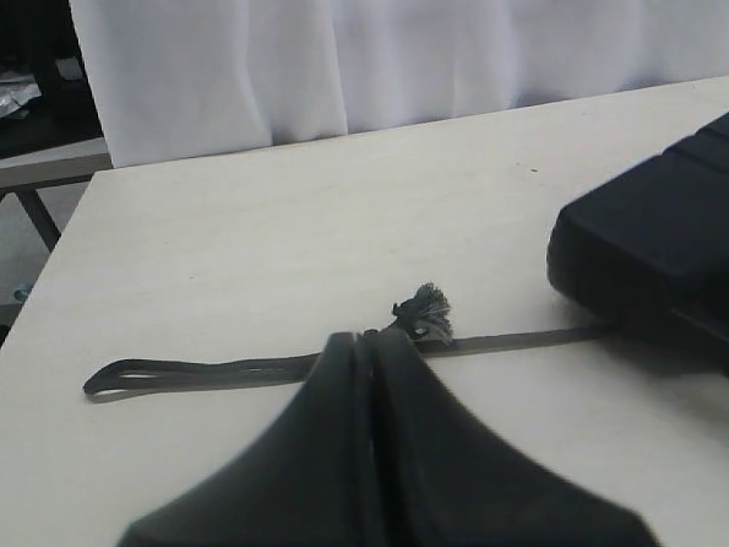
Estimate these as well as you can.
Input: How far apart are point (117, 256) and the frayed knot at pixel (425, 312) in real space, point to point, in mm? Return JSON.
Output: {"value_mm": 276}
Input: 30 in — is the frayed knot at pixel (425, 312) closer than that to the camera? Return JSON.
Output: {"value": true}
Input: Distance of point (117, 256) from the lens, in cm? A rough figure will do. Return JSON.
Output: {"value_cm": 51}
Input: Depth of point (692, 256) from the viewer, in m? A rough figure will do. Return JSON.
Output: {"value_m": 0.30}
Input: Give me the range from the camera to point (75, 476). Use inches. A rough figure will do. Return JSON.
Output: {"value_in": 13}
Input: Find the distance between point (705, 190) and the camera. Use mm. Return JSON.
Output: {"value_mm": 338}
